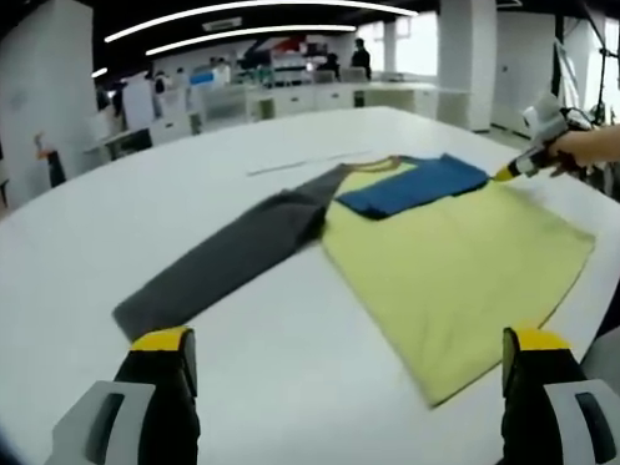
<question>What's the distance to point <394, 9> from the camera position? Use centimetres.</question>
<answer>Roughly 395.3 cm.</answer>
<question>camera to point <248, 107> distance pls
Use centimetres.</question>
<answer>Roughly 211.4 cm.</answer>
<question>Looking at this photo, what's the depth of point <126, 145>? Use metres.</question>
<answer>Roughly 2.022 m.</answer>
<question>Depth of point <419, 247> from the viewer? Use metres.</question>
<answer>Roughly 0.291 m.</answer>
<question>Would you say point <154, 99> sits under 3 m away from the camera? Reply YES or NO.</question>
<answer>YES.</answer>
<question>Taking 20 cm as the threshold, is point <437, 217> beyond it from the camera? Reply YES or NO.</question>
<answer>YES.</answer>
